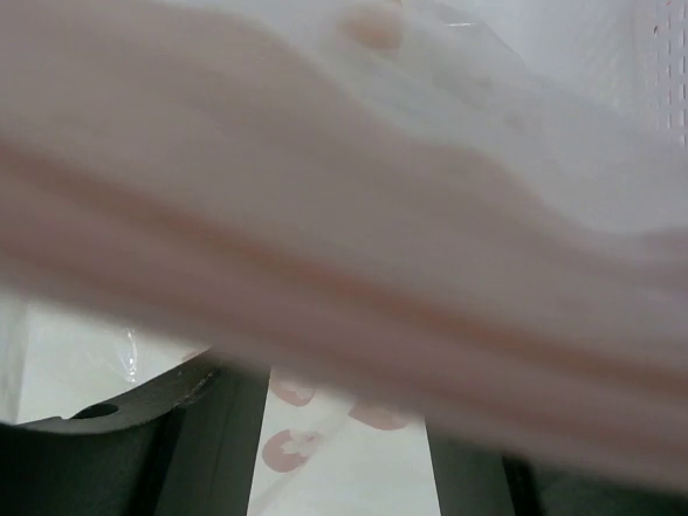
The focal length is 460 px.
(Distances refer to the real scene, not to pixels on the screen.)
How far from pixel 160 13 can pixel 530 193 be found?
217 mm

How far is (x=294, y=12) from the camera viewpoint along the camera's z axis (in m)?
0.237

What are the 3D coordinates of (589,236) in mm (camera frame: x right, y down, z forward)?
(137, -12, 251)

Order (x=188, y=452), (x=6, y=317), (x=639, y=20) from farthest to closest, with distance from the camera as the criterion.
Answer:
(x=6, y=317) → (x=639, y=20) → (x=188, y=452)

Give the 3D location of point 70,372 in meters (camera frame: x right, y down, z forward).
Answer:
(-0.157, 0.066, 0.263)

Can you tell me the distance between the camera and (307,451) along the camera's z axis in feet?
0.886

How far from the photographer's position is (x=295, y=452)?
27.0cm

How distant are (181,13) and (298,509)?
0.940 feet

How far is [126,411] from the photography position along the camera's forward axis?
7.5 centimetres

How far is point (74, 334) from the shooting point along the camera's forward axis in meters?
0.260

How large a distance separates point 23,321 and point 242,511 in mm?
215

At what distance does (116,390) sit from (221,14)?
0.215 meters

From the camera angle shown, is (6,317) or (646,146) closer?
(646,146)

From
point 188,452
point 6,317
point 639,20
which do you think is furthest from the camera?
point 6,317

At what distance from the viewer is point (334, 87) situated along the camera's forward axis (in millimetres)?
241

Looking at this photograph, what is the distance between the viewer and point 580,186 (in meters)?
0.248

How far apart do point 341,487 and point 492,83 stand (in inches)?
9.69

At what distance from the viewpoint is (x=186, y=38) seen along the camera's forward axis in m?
0.238

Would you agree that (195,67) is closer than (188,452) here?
No

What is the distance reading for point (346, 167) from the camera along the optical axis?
0.788 ft

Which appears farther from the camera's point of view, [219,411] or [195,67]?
[195,67]

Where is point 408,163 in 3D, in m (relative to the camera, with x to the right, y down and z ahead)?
(0.035, -0.050, 0.244)
